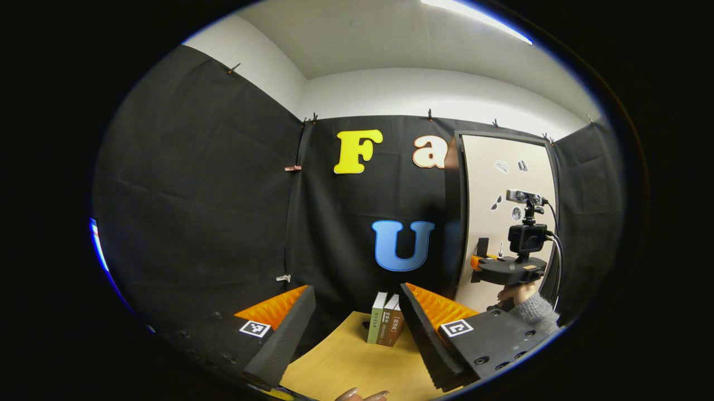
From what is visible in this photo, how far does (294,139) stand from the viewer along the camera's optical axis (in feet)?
3.273

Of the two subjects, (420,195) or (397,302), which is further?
(420,195)

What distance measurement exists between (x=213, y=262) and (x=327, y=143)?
3.159ft

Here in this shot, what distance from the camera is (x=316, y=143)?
1.068 m

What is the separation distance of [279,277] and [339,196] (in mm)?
623

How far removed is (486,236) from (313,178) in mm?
911

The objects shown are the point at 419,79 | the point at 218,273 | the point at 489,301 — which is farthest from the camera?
the point at 419,79

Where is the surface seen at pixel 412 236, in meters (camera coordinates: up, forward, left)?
(-0.207, 0.940, -0.320)

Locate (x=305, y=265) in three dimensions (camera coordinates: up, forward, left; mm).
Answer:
(-416, 963, 287)

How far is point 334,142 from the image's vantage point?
1058mm

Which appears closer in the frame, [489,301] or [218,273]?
[489,301]

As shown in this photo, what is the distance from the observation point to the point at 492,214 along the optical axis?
0.410m

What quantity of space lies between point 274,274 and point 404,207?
822 mm

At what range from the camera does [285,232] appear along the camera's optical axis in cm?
92.9

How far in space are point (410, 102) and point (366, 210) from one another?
3.132 feet

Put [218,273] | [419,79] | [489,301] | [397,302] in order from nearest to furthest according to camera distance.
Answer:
[489,301] → [218,273] → [397,302] → [419,79]

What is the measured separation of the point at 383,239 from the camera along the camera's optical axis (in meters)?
0.967

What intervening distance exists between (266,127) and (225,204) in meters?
0.482

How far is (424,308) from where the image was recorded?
9.7 cm

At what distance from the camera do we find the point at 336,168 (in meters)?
1.035

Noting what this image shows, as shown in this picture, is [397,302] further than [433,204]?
No

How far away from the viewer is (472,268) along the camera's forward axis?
1.355 feet

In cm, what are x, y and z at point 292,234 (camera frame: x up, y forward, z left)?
(-19.7, 95.4, 35.6)
